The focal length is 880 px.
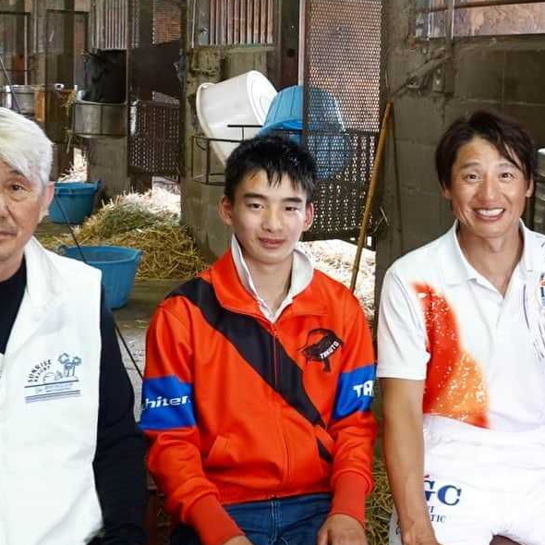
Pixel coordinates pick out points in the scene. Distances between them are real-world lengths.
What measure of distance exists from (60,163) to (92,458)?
8.42 meters

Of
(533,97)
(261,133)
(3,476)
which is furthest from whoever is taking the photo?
(261,133)

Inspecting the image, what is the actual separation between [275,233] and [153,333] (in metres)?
0.30

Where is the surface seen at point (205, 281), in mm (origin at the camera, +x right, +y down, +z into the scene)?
(-132, 16, 1742)

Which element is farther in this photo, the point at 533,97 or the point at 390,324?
the point at 533,97

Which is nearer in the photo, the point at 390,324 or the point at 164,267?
the point at 390,324

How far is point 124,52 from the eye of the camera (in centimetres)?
709

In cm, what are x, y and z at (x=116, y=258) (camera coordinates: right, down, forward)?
(-91, -9, 518)

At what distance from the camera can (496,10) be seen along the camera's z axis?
20.1 ft

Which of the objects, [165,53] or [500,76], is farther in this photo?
[165,53]

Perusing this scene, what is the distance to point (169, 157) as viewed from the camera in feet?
22.6

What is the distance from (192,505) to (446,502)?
48cm

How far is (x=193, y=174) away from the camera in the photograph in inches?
264

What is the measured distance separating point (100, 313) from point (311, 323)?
0.41 meters

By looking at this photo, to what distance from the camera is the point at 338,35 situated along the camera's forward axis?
436cm

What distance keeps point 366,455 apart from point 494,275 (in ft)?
1.46

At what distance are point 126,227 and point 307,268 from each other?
5355 millimetres

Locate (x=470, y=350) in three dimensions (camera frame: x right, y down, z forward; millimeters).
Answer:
(390, 152, 1758)

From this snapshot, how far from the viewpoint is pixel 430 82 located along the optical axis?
4.27 metres

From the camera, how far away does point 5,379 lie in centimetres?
147

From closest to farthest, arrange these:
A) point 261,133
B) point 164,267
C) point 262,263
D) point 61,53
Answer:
point 262,263, point 261,133, point 164,267, point 61,53

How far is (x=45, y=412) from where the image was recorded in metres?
1.51

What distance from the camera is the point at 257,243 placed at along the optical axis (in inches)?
67.5
